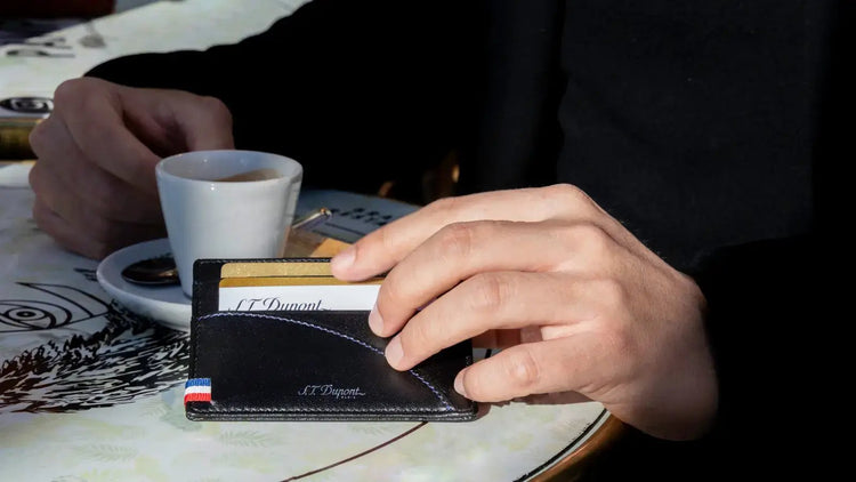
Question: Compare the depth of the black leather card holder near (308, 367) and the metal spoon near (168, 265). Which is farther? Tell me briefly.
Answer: It's the metal spoon.

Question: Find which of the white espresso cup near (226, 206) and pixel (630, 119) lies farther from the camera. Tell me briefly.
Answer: pixel (630, 119)

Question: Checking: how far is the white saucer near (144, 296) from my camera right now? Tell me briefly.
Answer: 59.6 cm or so.

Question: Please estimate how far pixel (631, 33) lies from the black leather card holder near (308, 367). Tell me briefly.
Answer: 36.4 cm or so.

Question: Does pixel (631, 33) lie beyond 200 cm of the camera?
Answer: no

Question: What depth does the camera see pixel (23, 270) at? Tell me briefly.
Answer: 63.9 cm.

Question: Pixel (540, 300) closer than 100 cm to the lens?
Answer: yes

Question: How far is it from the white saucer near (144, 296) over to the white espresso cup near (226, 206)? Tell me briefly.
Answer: About 5.3 cm.

